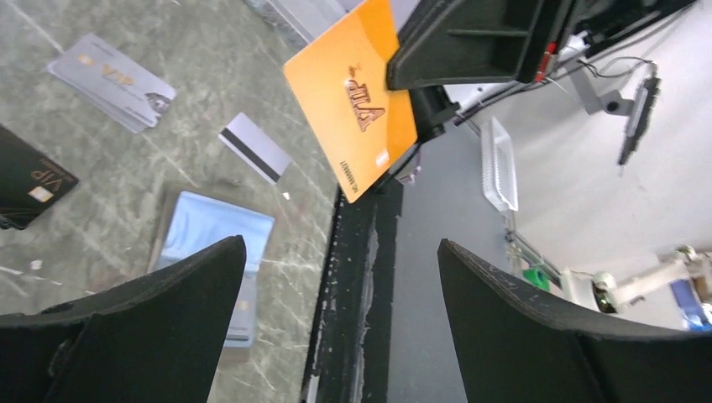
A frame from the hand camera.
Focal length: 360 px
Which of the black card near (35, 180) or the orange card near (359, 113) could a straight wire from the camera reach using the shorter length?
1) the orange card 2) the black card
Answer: 1
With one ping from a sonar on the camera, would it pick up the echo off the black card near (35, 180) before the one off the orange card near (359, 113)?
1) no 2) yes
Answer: 1
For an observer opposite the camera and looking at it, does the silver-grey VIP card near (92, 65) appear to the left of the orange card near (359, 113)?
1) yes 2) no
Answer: 2
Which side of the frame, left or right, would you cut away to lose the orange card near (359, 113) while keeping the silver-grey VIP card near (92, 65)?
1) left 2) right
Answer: 2
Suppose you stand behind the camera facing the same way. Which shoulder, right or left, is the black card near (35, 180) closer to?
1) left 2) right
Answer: 1
